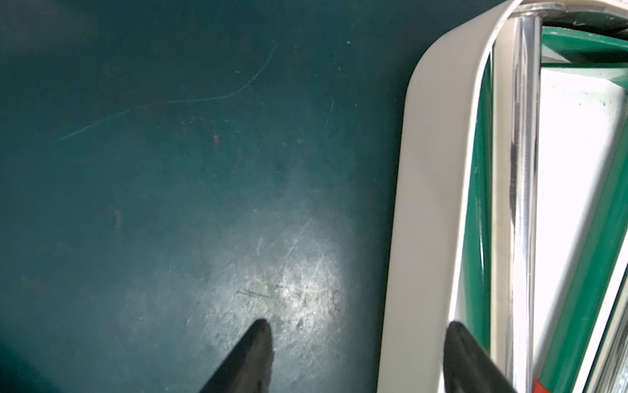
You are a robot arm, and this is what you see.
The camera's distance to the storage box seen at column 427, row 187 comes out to 5.9 in.
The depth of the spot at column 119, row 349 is 7.4 in.
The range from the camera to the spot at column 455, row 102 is 4.9 in.
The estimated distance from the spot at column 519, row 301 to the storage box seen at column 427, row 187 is 3.1 in.
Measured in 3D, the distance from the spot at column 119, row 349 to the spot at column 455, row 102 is 7.8 in.
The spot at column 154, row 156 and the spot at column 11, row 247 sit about 2.7 in from each other.
